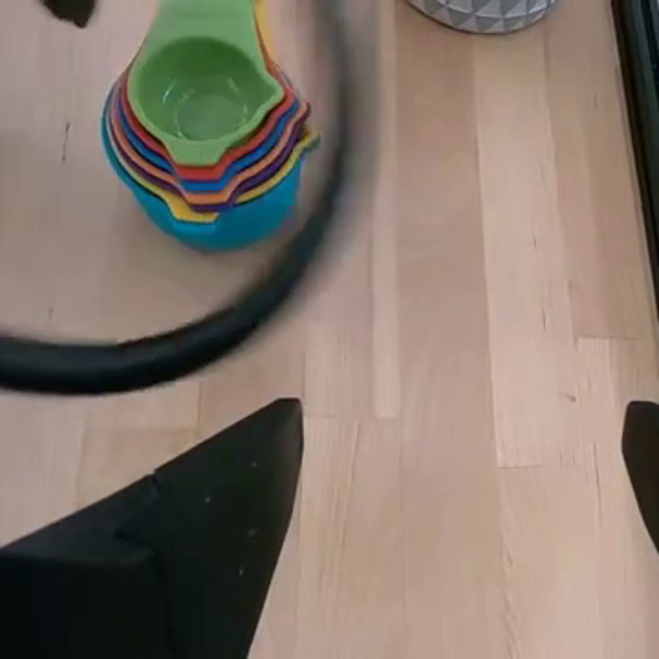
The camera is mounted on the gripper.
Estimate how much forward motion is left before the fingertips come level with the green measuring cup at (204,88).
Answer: 16.9 centimetres
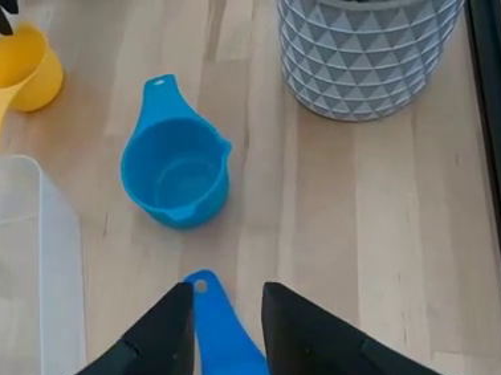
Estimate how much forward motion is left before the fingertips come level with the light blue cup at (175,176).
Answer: 27.2 centimetres
